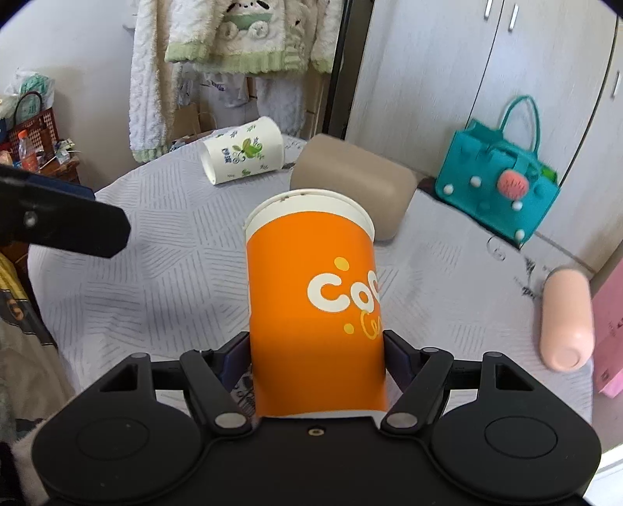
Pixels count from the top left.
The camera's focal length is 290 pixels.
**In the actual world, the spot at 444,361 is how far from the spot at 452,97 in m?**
Best guess: 0.833 m.

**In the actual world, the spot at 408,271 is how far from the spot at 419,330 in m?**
Best guess: 0.063 m.

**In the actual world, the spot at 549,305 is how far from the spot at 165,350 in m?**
Best guess: 0.339 m.

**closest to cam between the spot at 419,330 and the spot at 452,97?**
Going with the spot at 419,330.

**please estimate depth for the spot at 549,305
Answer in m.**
Looks like 0.219 m.

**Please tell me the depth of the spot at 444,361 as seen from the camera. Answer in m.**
0.085 m.

